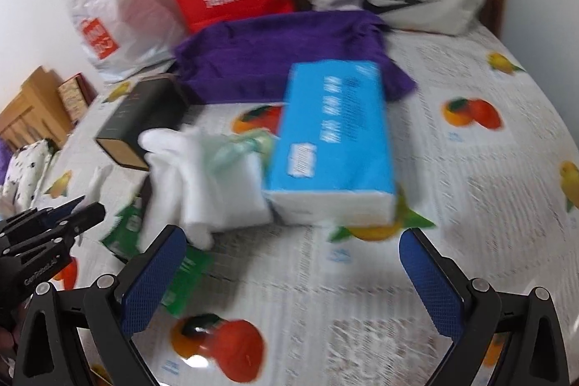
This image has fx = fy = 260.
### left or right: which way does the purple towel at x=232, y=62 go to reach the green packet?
Left

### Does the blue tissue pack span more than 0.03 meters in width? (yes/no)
Yes

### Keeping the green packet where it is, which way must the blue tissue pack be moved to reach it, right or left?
Left

